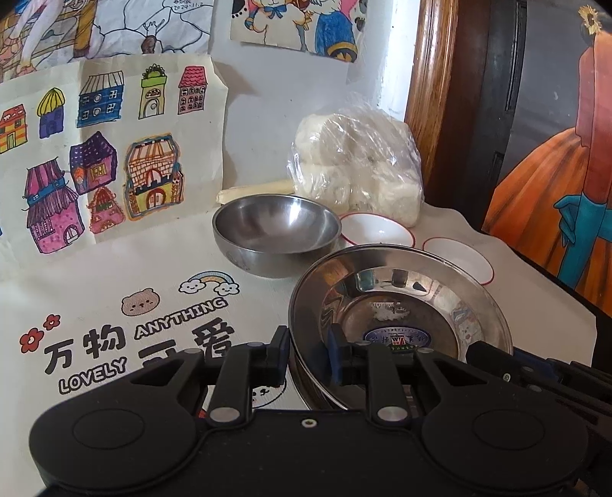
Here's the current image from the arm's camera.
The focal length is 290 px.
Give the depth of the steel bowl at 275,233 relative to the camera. Approx. 30.1 cm.
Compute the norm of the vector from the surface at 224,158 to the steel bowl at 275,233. Approx. 15.9 cm.
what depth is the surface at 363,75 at Approx. 44.7 cm.
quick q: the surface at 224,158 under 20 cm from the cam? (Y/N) N.
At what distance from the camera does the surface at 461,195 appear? Approx. 65.6 cm.
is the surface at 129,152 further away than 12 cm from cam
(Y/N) Y.
